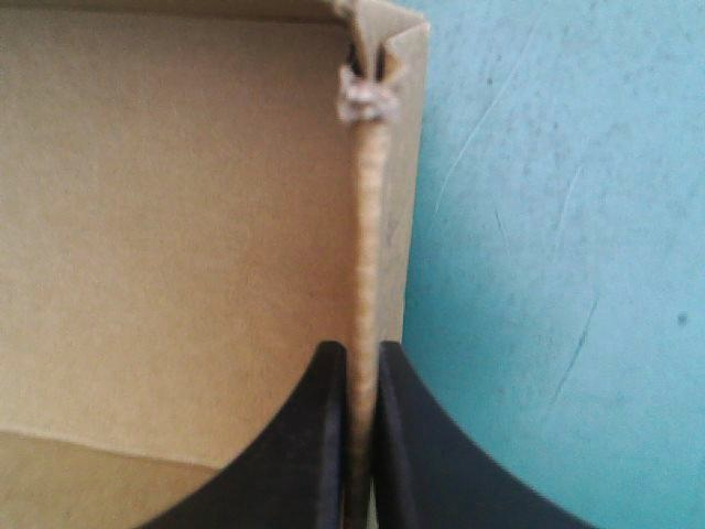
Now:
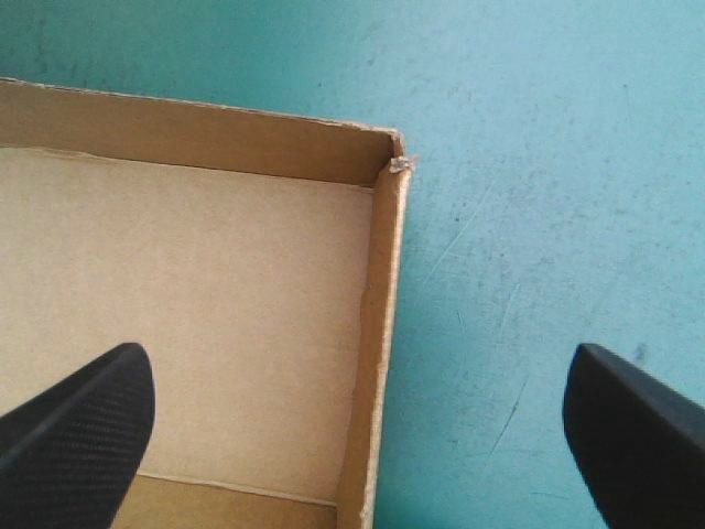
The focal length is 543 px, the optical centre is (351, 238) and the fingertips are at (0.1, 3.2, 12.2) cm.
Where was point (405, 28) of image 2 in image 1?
out of view
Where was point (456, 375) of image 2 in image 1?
[498, 300]
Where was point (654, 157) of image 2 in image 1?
out of view
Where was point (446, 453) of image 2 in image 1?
[490, 407]
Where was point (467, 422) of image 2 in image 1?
[517, 363]
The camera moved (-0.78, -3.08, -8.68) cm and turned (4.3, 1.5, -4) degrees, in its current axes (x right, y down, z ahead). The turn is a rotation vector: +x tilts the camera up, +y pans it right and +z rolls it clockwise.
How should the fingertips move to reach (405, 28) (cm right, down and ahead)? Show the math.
In image 1: out of view, so can't triangulate
Estimated depth ≈ 31.6 cm
Right of the camera = (x - centre x) · depth / focal length = (405 - 351) · 31.6 / 543 = 3.1 cm
Down from the camera = (y - centre y) · depth / focal length = (28 - 238) · 31.6 / 543 = -12.2 cm
Offset = (right, down, depth) - fingertips = (3.1, -12.2, 31.6) - (0.1, 3.2, 12.2) = (3.0, -15.4, 19.4) cm
If I closed now, would that point be between the fingertips? no
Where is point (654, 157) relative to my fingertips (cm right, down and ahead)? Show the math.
In image 1: out of view, so can't triangulate
Estimated depth ≈ 29.9 cm
Right of the camera ≈ 16.5 cm
Down from the camera ≈ -4.4 cm
Offset = (right, down, depth) - fingertips = (16.5, -4.4, 29.9) - (0.1, 3.2, 12.2) = (16.4, -7.6, 17.7) cm
If I closed now, would that point be between the fingertips? no
